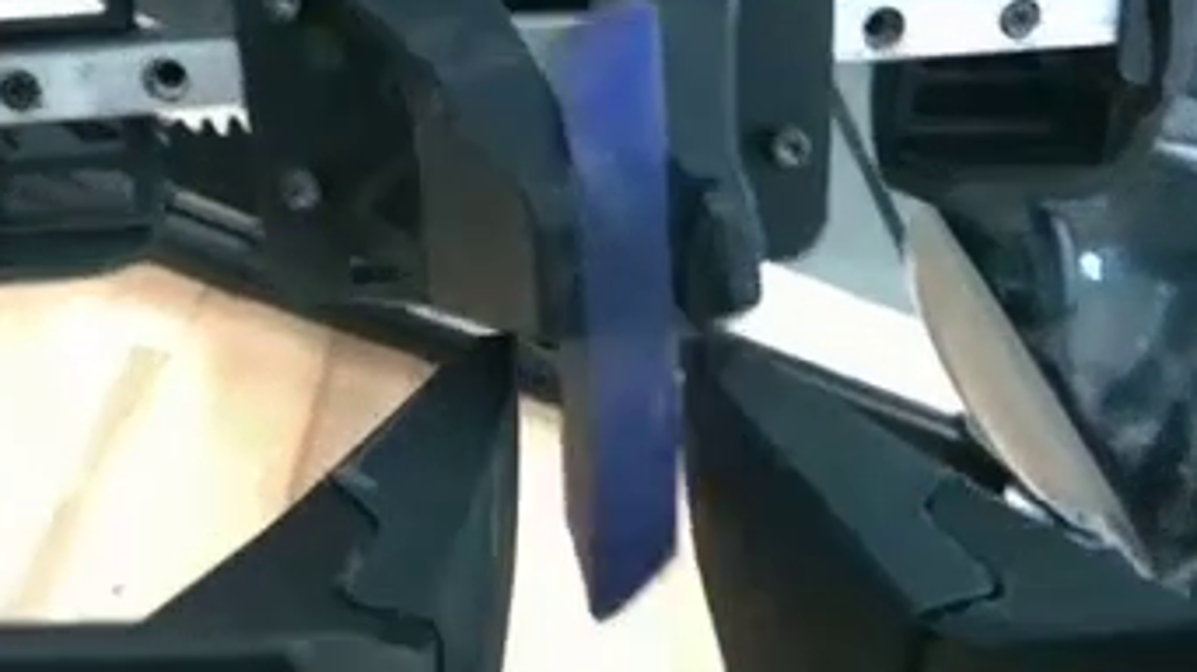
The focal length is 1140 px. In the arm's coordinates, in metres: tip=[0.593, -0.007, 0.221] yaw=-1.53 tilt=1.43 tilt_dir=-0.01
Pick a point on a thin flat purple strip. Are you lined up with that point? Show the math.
Thin flat purple strip: pixel (617, 365)
Spot straight below the gripper: (619, 390)
Error right in the picture ≈ -0.008 m
Error up in the picture ≈ -0.017 m (measured in the arm's xy plane; from this camera angle, the point appears above the landing spot)
Picture right, in the arm's axes = (cos(yaw), sin(yaw)) = (cos(-1.53), sin(-1.53)) = (0.041, -0.999)
Picture up, in the arm's axes = (-sin(yaw), cos(yaw)) = (0.999, 0.041)
Move = error right × picture right + error up × picture up = -0.008 × (0.041, -0.999) + (-0.017) × (0.999, 0.041) = (-0.017, 0.007) m
New position = tip + move = (0.593, -0.007) + (-0.017, 0.007) = (0.576, 0.000) m
Length of the move = √((-0.017)² + 0.007²) = 0.018 m
Lined up (within 0.02 m)? 0.018 < 0.02, so yes
